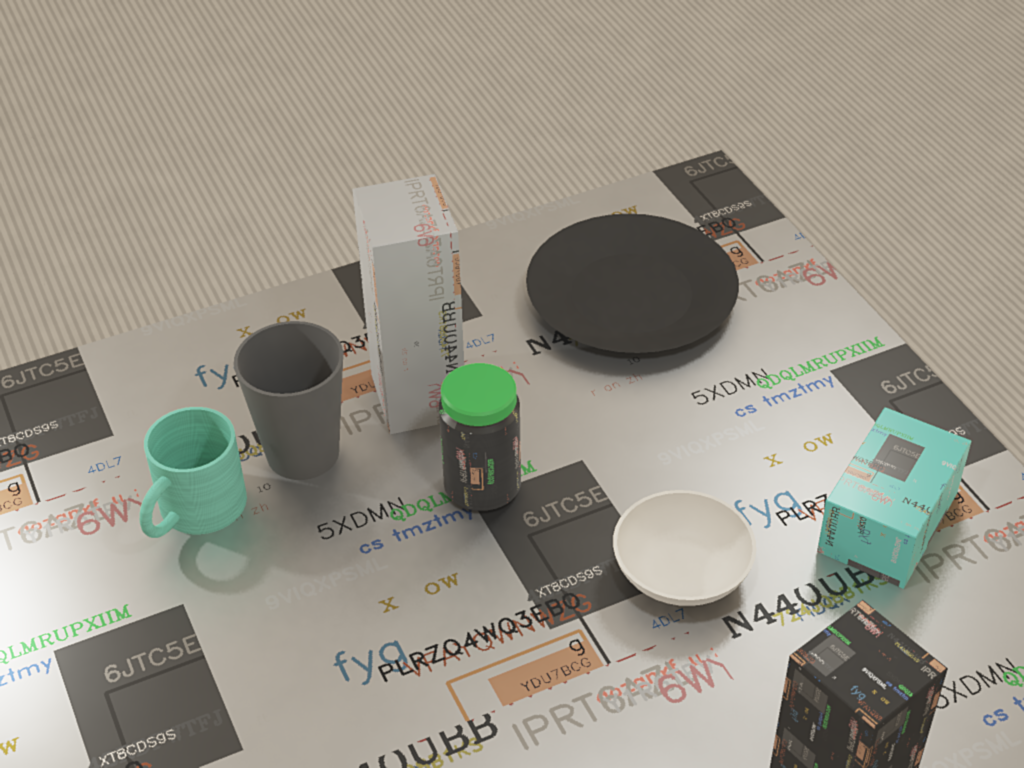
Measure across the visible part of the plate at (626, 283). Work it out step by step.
Physical span ≈ 19.8 cm
Opposite edges: (526, 283), (738, 283)
Apparent span = 738 - 526 = 212 px
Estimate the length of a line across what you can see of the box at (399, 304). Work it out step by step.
Physical span ≈ 8.3 cm
Opposite edges: (365, 308), (460, 299)
Apparent span = sqrt((460 - 365)^2 + (308 - 299)^2) = 95 px
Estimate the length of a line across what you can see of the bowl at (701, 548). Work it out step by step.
Physical span ≈ 11.1 cm
Opposite edges: (614, 548), (755, 548)
Apparent span = 755 - 614 = 141 px
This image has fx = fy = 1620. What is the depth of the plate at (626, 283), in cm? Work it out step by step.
Depth = focal length * physical span / apparent span = 1620 * 19.8 / 212 = 151.3 cm
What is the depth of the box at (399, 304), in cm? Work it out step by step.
Depth = focal length * physical span / apparent span = 1620 * 8.3 / 95 = 141.5 cm
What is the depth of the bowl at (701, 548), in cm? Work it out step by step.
Depth = focal length * physical span / apparent span = 1620 * 11.1 / 141 = 127.5 cm
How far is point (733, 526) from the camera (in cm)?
129.9
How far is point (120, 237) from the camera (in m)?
3.077
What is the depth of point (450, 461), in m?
1.311
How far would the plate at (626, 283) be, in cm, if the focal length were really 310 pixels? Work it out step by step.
Depth = focal length * physical span / apparent span = 310 * 19.8 / 212 = 29.0 cm
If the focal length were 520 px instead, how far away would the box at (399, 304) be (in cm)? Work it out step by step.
Depth = focal length * physical span / apparent span = 520 * 8.3 / 95 = 45.4 cm
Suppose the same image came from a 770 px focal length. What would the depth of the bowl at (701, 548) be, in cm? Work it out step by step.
Depth = focal length * physical span / apparent span = 770 * 11.1 / 141 = 60.6 cm
